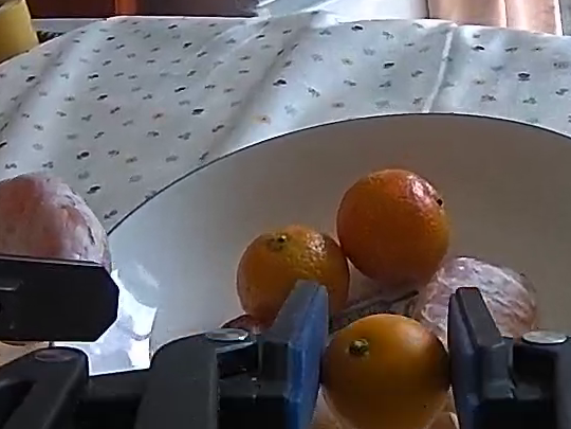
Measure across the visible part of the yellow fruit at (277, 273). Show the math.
Actual span ≈ 3.9 cm
Opposite edges: (236, 280), (347, 264)
Apparent span = √((347 − 236)² + (280 − 264)²) = 112 px
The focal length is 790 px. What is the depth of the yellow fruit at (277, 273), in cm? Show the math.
Distance from the camera = focal length × actual span ÷ apparent span = 790 × 3.9 ÷ 112 = 27.5 cm
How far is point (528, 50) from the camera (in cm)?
47.1
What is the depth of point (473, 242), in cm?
29.8
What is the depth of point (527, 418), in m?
0.09
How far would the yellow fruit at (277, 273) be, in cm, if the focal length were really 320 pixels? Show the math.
Distance from the camera = focal length × actual span ÷ apparent span = 320 × 3.9 ÷ 112 = 11.1 cm
